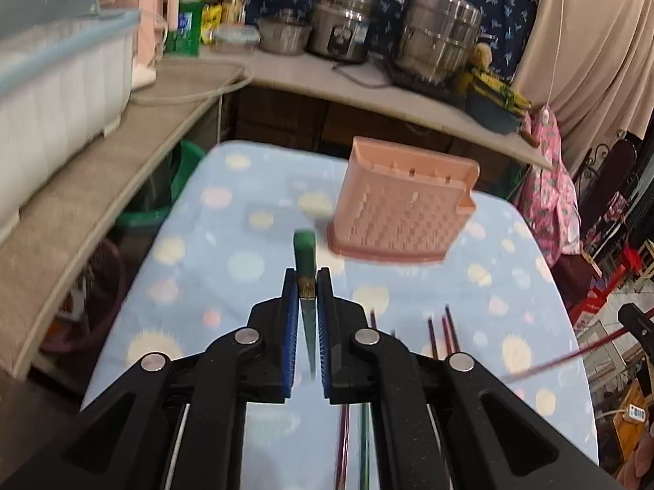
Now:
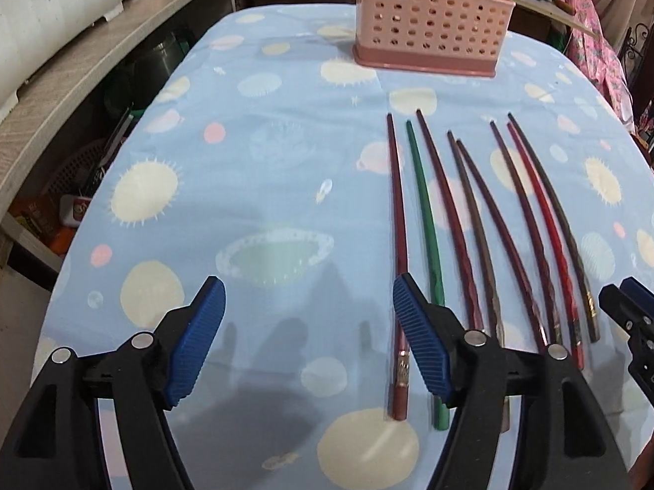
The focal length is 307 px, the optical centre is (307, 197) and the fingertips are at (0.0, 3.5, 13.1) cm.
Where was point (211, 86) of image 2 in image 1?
[204, 257]
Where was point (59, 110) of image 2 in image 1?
[71, 271]
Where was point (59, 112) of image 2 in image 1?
[71, 273]
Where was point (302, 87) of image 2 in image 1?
[280, 275]
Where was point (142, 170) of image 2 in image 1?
[151, 340]
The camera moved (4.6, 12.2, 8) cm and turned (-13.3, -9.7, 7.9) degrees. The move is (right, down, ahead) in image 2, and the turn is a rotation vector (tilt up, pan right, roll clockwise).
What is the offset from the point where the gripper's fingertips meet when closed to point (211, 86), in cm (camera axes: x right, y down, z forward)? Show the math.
In image 1: (204, 257)
Lens distortion: too large to triangulate
Depth by eye ~ 30.7 cm
Right of the camera ~ -10.5 cm
Down from the camera ~ -12.0 cm
Offset = (right, down, depth) - fingertips = (-10.5, -12.0, 30.7) - (0.0, 3.5, 13.1) = (-10.5, -15.5, 17.6) cm
If I closed now, would that point be between the fingertips? no
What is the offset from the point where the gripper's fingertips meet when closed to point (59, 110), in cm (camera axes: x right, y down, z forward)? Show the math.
In image 1: (71, 271)
Lens distortion: too large to triangulate
Depth by eye ~ 20.7 cm
Right of the camera ~ -23.0 cm
Down from the camera ~ -8.1 cm
Offset = (right, down, depth) - fingertips = (-23.0, -8.1, 20.7) - (0.0, 3.5, 13.1) = (-23.0, -11.6, 7.6) cm
If I closed now, would that point be between the fingertips? no
